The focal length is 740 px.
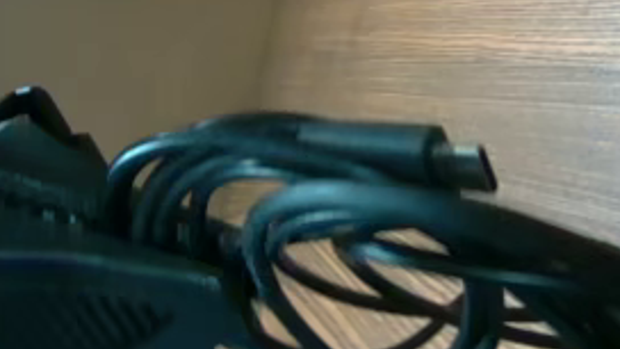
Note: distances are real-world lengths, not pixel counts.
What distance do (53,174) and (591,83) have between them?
267 mm

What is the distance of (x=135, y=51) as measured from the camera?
81.6 centimetres

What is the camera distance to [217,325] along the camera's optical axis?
0.470ft

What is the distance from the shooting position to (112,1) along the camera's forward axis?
80.0cm

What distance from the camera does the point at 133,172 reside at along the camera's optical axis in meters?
0.14

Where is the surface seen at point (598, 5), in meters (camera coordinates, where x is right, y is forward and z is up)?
(0.137, 0.350, 0.081)

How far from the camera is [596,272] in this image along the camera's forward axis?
4.34 inches

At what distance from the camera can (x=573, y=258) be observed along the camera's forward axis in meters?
0.11

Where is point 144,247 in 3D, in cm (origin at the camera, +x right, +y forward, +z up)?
(-3.2, 14.3, -1.4)

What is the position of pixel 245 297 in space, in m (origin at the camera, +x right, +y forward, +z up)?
(-0.012, 0.142, -0.023)

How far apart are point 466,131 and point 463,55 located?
0.05 metres

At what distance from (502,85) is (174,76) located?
499 mm

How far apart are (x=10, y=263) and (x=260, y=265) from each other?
50 millimetres

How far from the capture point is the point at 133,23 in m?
0.81

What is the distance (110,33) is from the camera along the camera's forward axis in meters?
0.81

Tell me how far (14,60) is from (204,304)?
72.6 cm

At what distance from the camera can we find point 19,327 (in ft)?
0.50

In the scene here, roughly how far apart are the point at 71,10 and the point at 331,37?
31.0 centimetres
